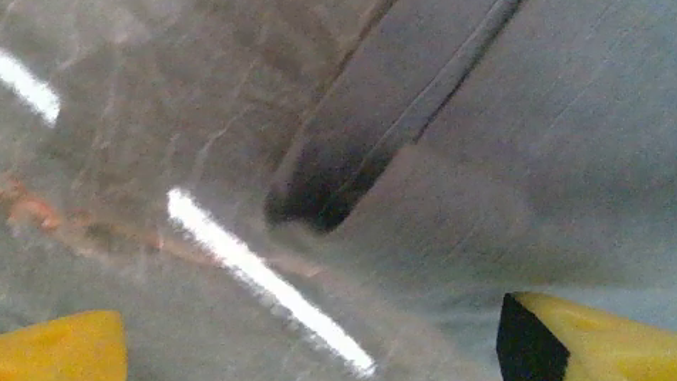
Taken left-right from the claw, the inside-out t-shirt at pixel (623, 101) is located 6.0 cm right.
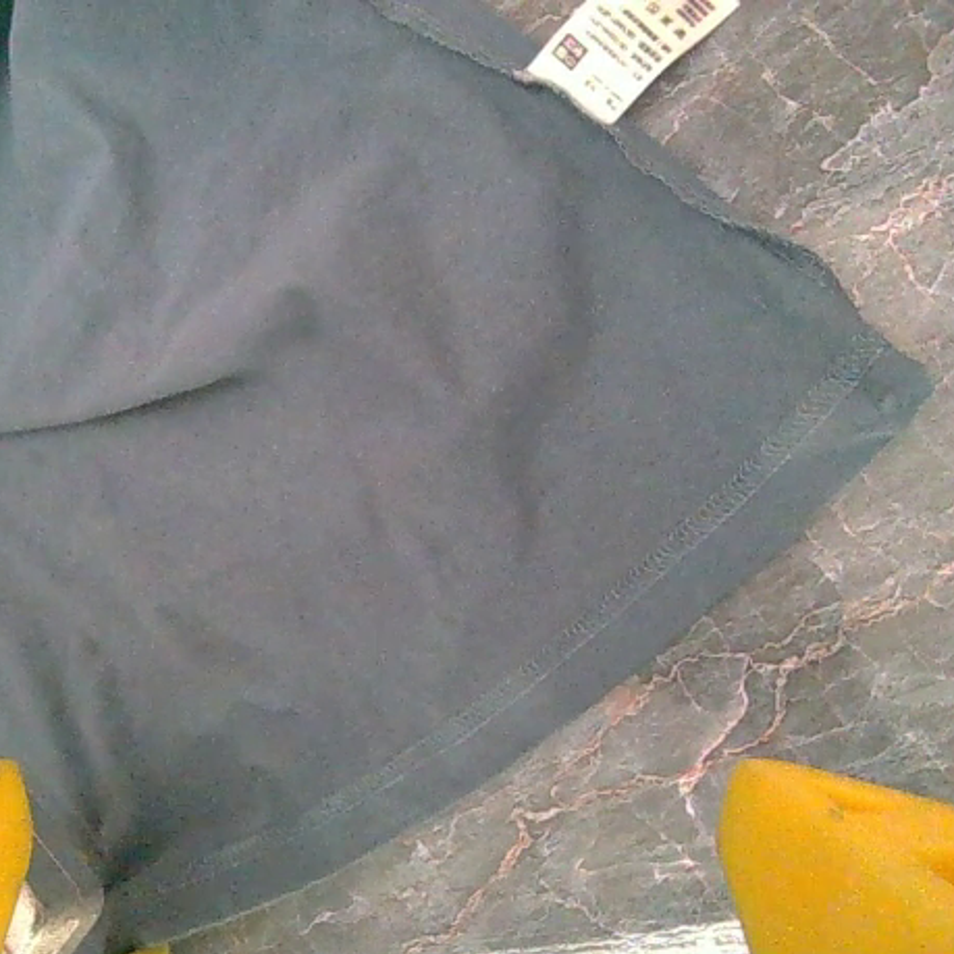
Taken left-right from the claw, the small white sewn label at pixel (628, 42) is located 7.2 cm right.
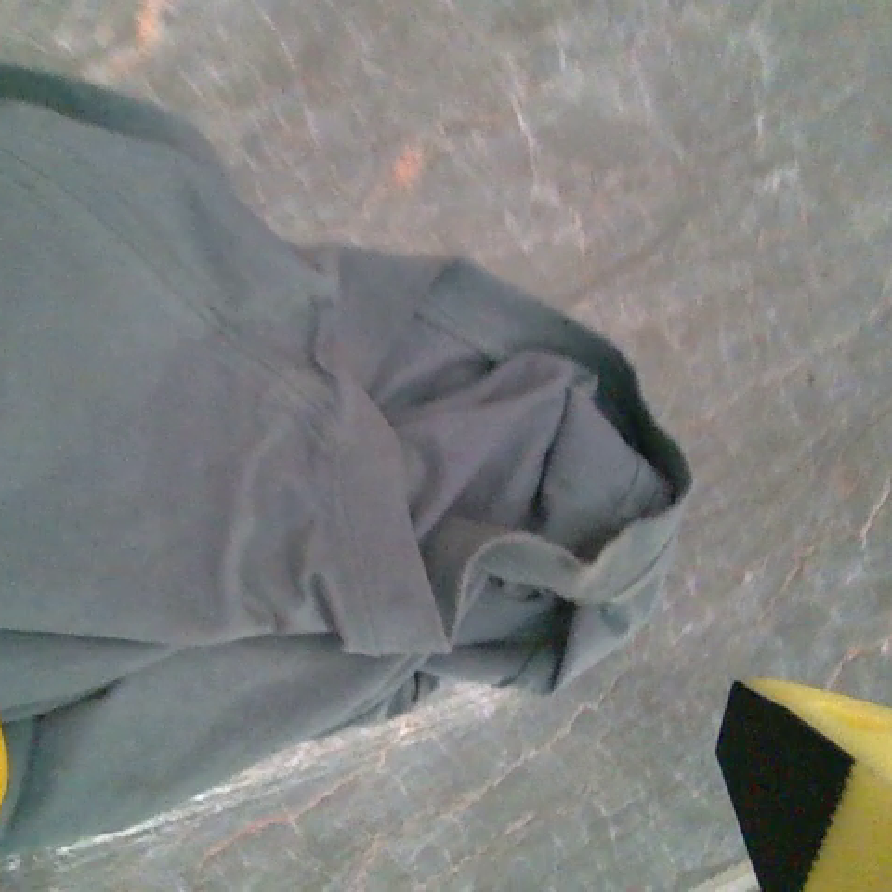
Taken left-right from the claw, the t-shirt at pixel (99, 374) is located 8.5 cm left.
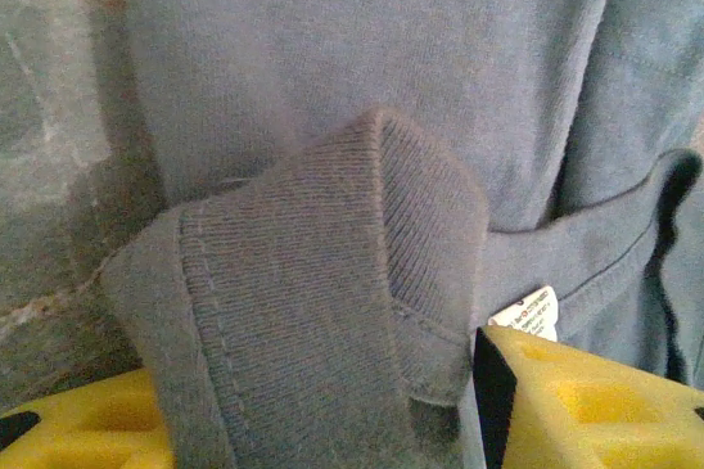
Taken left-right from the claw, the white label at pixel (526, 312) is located 4.0 cm right.
